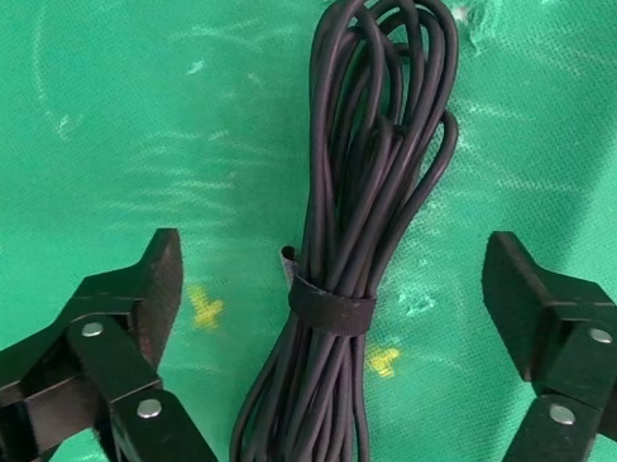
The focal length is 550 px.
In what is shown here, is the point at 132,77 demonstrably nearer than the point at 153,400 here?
No

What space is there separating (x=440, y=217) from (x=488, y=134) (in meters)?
0.030

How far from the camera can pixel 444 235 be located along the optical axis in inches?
7.08

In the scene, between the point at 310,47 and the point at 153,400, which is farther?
the point at 310,47

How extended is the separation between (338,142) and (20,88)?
10.6cm

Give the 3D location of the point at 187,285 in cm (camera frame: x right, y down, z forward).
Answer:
(-4.1, 1.9, 18.8)

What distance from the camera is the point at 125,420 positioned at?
0.282ft

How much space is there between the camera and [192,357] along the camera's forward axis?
0.635 ft

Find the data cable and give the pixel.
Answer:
(360, 202)

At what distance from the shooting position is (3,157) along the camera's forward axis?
0.596 feet

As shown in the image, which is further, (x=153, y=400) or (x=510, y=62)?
(x=510, y=62)

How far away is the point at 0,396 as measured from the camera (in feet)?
0.312

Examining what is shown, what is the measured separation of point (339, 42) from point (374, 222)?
5.2 cm

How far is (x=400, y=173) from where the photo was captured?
0.155 m

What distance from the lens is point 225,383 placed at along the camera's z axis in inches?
7.69

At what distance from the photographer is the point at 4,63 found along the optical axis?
6.89 inches

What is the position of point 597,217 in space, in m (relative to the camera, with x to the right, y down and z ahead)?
(0.092, -0.004, 0.176)

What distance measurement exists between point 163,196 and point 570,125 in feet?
0.432
